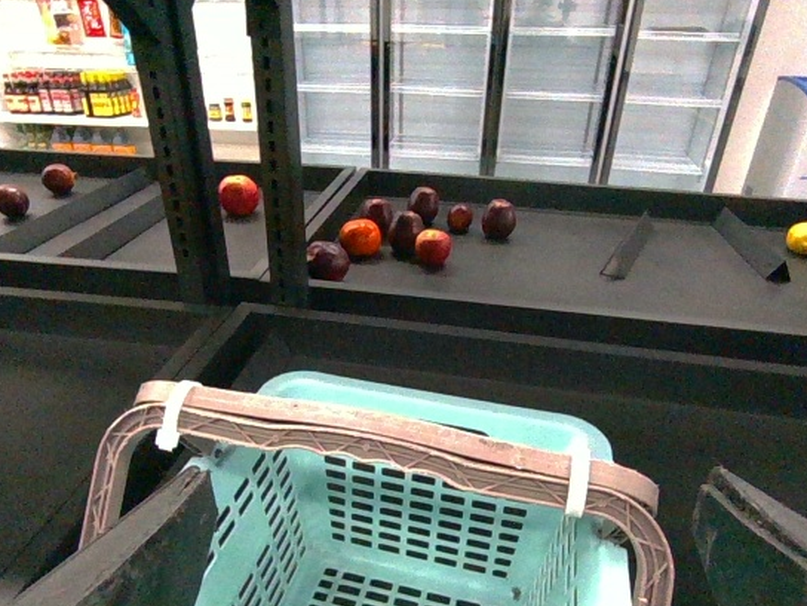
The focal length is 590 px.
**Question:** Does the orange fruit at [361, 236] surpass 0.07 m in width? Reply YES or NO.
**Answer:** YES

